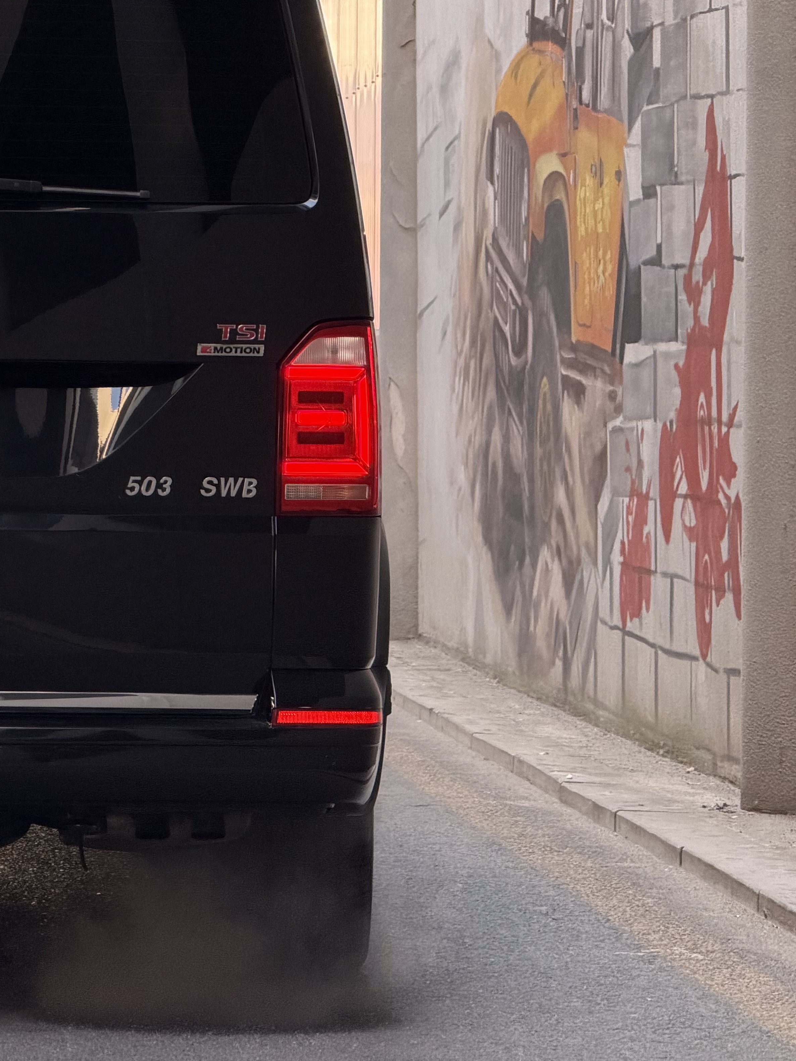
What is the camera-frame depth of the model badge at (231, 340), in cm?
870.0
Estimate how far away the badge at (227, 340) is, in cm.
870.0
